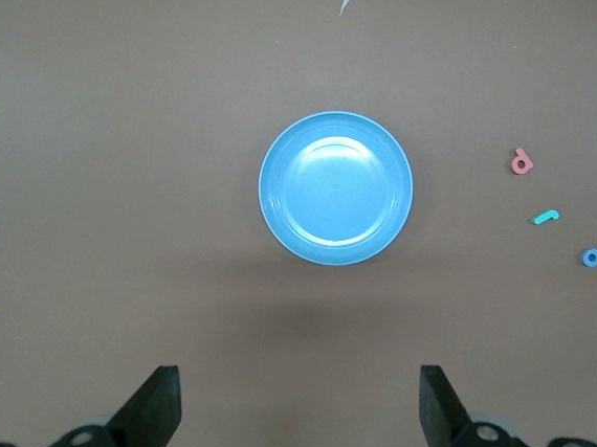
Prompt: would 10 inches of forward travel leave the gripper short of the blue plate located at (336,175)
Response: yep

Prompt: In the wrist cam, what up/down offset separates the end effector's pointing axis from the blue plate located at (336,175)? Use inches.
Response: 3.5 up

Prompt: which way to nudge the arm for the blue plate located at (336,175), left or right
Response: right

